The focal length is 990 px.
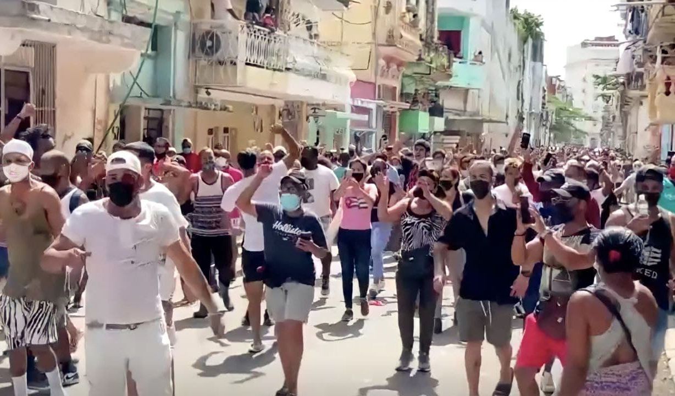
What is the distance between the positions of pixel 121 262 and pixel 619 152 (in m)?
60.3

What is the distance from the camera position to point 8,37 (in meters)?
12.7

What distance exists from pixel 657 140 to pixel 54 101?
35.5 metres

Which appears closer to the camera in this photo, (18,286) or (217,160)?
(18,286)

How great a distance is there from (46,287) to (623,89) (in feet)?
157

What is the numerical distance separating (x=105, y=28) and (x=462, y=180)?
5822 millimetres

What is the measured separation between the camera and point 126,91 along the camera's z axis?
18.1m

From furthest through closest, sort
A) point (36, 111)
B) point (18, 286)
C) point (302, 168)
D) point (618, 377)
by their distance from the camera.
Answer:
point (36, 111) > point (302, 168) > point (18, 286) > point (618, 377)

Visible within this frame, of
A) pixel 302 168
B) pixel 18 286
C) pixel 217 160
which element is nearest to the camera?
pixel 18 286

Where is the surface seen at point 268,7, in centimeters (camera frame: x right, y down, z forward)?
(-171, -471, 2464)

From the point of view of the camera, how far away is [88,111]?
16.5 meters

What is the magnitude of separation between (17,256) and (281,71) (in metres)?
17.2

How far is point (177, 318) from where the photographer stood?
1022 cm

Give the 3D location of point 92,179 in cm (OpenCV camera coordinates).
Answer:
(-251, -19, 1018)

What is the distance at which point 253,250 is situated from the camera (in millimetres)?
9031

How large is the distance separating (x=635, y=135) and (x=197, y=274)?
57149 millimetres

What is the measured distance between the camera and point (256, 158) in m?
9.86

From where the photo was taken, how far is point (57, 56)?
600 inches

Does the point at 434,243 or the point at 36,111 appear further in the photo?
the point at 36,111

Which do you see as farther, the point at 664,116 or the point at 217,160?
the point at 664,116

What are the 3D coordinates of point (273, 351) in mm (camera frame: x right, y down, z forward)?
(-568, 1362, 8812)

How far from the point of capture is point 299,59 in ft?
82.4

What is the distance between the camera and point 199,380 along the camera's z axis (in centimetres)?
780
